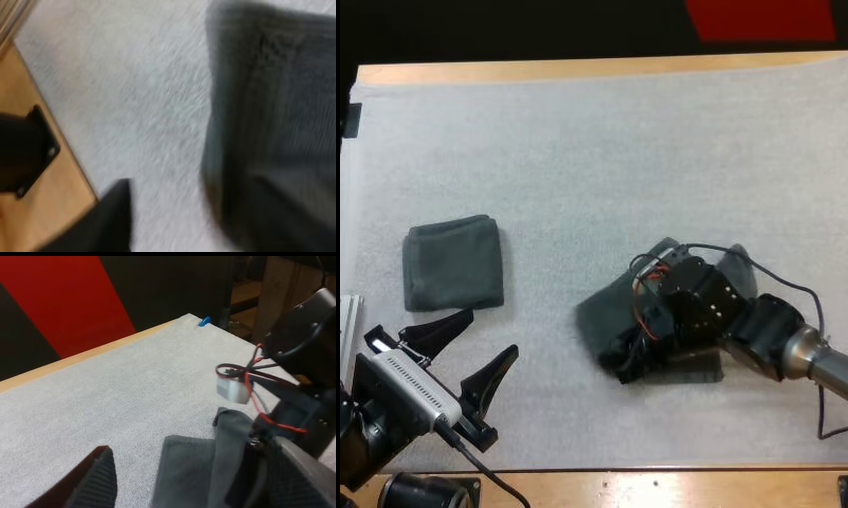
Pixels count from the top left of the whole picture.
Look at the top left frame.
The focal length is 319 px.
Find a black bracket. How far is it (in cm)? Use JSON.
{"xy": [23, 155], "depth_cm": 33.9}
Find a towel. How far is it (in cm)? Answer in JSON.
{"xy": [272, 131], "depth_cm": 22.2}
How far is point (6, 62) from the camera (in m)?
0.446
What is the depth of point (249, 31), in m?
0.245
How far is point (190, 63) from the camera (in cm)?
27.6
